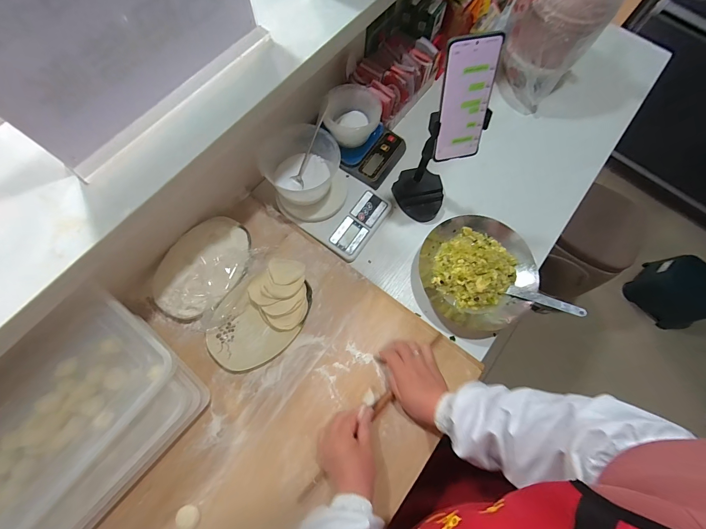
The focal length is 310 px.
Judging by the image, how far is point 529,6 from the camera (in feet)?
2.139

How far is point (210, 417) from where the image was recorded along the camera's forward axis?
0.523m

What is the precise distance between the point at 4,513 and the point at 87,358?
0.176m

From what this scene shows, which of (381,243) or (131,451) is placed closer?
(131,451)

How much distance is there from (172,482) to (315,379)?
0.878 feet

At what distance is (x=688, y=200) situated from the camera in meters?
1.611

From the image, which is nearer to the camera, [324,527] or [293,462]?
[324,527]

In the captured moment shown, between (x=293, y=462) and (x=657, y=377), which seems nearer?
(x=293, y=462)

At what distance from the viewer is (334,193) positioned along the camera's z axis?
0.653 meters

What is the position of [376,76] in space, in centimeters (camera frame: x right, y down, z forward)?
(5.2, -41.5, 69.2)

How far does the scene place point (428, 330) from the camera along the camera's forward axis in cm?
56.6

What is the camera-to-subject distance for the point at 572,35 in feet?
2.037

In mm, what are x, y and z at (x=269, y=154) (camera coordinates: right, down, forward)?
(-149, -195, 558)

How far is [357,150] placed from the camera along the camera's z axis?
685 mm

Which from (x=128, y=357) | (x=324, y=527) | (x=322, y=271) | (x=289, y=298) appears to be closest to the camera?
(x=324, y=527)

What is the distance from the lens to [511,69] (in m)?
0.748

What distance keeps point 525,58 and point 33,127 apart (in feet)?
2.800

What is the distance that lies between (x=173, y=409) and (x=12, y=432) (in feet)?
0.654

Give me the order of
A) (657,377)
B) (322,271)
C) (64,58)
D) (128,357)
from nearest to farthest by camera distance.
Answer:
(64,58) → (128,357) → (322,271) → (657,377)

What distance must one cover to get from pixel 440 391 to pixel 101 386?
48.7 cm

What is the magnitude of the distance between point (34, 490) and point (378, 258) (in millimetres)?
582

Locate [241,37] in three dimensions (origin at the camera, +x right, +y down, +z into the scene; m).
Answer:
(-0.149, -0.304, 0.420)

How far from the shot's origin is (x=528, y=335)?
168.2 centimetres
